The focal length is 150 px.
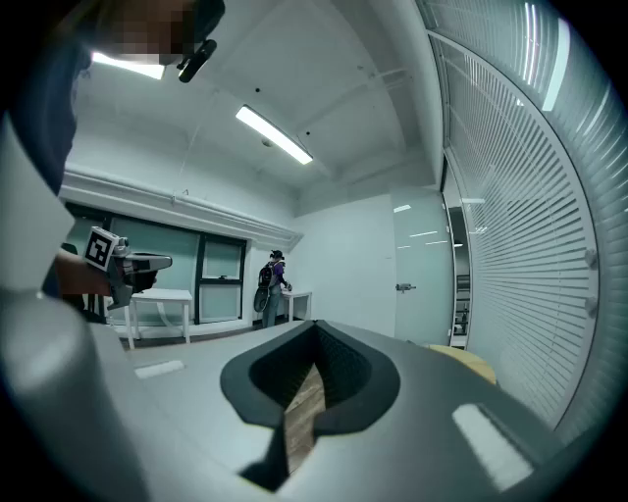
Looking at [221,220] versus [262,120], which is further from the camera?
[221,220]

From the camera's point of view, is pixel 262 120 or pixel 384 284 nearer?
pixel 262 120

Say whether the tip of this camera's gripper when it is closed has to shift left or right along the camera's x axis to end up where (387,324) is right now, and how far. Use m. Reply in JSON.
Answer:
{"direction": "right", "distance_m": 1.136}

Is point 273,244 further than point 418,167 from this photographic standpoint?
Yes

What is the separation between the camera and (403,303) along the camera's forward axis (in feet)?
5.123

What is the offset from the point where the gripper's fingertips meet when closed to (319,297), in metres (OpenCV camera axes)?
(0.079, 0.925, 2.822)

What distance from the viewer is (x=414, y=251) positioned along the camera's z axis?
1.629 metres

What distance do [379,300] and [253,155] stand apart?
3443mm

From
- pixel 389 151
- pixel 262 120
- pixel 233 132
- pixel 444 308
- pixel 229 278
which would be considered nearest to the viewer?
pixel 262 120

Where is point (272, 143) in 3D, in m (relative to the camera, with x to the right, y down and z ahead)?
(-0.606, -1.478, 1.765)

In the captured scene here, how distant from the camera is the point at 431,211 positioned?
1.673 metres

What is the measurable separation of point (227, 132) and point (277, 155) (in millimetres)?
971

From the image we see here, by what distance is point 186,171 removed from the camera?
182.5 centimetres

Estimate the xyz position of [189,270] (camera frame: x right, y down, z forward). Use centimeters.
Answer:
(-224.9, 36.8, 217.0)

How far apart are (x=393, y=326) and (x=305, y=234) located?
2502 mm

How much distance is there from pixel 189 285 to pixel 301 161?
2840 millimetres

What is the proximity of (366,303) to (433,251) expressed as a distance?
130.7cm

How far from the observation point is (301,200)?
11.698 feet

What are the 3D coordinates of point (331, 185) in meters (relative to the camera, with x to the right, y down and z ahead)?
(0.330, -1.377, 3.040)

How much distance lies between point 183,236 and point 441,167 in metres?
3.850

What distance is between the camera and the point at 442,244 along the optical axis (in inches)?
63.62

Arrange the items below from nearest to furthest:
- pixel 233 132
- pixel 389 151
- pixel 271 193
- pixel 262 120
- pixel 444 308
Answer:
pixel 262 120 < pixel 444 308 < pixel 233 132 < pixel 389 151 < pixel 271 193

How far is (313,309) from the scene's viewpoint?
2988 millimetres

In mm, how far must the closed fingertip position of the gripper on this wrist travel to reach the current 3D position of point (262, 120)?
1968

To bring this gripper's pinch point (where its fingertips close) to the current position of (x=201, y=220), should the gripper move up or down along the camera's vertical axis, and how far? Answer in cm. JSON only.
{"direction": "up", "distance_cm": 53.2}

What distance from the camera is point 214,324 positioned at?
2397mm

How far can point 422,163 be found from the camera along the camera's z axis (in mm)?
1912
